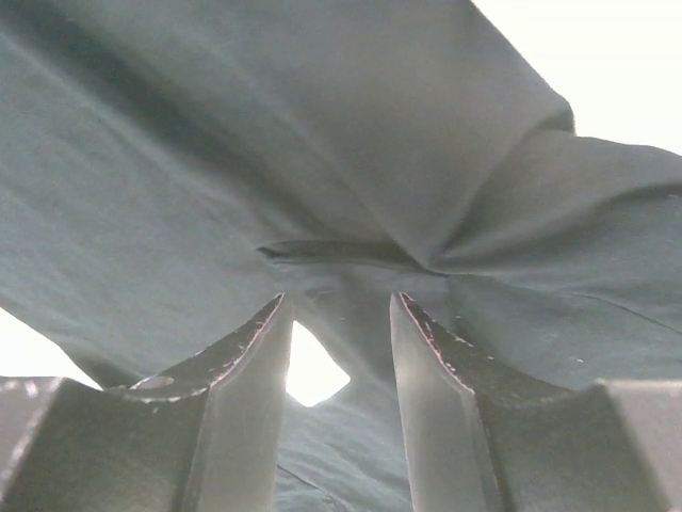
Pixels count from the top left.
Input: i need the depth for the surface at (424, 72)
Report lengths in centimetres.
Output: About 14.7 cm from the camera.
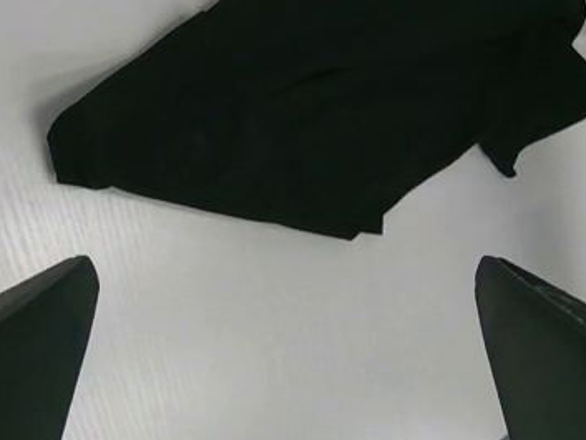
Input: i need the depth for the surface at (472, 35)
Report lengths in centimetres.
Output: About 52.6 cm from the camera.
